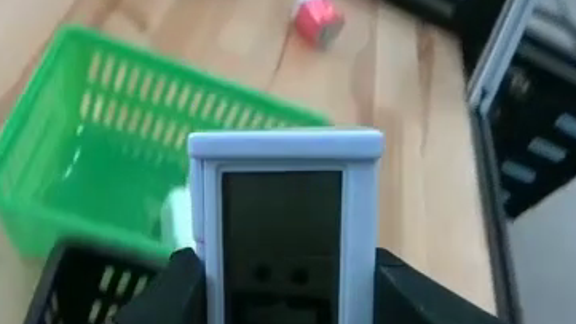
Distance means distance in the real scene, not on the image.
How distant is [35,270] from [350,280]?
0.183 meters

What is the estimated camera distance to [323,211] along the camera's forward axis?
94 mm

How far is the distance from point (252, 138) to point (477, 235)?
1.070 feet

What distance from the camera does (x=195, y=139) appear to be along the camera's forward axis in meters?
0.091

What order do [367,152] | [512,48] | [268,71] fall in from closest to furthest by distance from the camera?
[367,152] < [268,71] < [512,48]

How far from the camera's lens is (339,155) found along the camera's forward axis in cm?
9.3

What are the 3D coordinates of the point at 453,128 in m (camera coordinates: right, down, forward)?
(0.140, -0.028, 0.456)

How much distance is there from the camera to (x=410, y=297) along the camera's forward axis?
8.3 centimetres

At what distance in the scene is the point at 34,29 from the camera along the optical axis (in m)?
0.314

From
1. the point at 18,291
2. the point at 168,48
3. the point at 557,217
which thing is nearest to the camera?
the point at 18,291

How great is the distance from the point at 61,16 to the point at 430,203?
0.284 m

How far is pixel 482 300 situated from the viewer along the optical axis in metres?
0.339

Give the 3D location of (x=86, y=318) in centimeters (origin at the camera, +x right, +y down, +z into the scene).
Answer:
(-8.6, 6.7, 21.1)

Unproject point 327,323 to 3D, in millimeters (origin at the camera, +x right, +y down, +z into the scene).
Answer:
(7, 30, 96)

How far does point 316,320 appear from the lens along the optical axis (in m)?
0.096

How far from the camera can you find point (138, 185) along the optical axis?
0.901ft

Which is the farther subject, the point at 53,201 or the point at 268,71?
the point at 268,71

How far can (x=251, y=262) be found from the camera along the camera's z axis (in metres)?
0.094

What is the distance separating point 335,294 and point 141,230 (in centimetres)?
18.4

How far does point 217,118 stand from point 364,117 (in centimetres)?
15.8

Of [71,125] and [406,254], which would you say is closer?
[71,125]

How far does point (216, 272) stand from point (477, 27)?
51.9cm

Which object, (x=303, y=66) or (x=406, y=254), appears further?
(x=303, y=66)
